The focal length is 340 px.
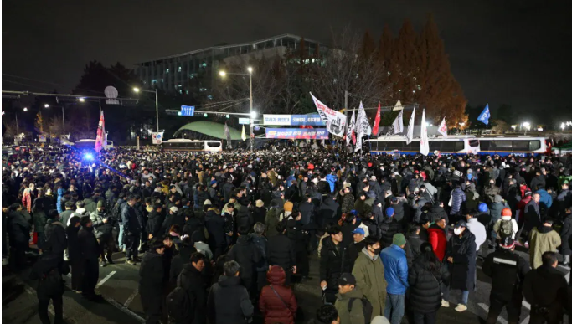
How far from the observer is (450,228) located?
7.09 metres

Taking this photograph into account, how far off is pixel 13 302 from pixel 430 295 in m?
7.81

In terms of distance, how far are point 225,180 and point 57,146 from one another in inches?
1740

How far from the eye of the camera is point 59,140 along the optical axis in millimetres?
65188

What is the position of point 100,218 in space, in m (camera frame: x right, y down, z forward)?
(-4.81, 1.48, 8.93)

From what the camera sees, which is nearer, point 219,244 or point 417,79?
point 219,244

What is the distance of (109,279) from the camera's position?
25.5 ft

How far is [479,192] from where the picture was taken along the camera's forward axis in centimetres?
1460

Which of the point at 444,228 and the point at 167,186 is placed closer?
the point at 444,228

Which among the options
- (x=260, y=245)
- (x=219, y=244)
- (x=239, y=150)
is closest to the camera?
(x=260, y=245)

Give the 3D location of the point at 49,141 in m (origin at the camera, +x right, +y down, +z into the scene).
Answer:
(-43.90, -3.89, 63.94)

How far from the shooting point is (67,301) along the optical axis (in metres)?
6.76

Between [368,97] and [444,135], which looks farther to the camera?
[368,97]

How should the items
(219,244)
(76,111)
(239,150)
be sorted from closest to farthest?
(219,244)
(239,150)
(76,111)

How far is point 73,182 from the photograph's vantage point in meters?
12.2

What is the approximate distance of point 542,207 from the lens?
962 centimetres

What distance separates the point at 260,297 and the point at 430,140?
30013 mm

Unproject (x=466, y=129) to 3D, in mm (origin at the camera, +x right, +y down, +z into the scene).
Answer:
(41586, -7543, 79438)

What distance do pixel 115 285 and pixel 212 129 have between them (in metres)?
39.3

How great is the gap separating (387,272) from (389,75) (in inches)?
2000

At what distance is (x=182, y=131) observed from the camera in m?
57.2

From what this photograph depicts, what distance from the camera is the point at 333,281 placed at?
211 inches

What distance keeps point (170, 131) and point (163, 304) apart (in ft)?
193
